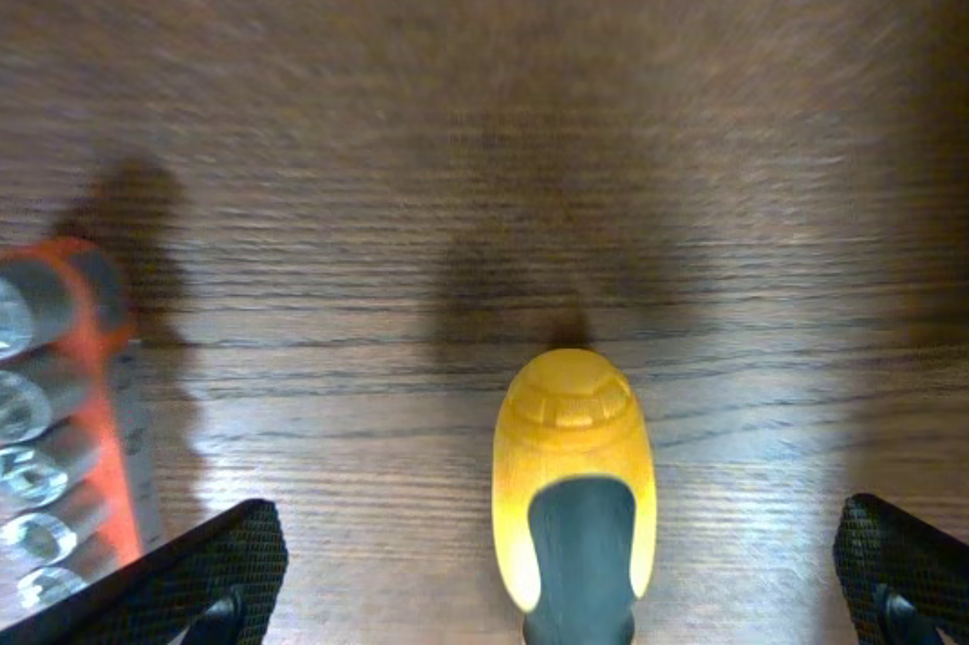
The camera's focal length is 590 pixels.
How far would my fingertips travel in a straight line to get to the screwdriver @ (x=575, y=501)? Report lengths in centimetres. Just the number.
0.5

